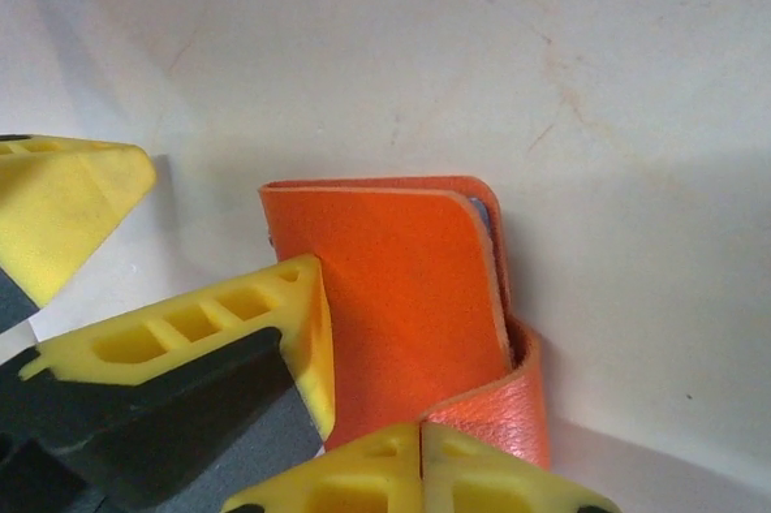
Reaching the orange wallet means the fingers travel 0 centimetres to the right, 1 centimetre up and 2 centimetres forward.
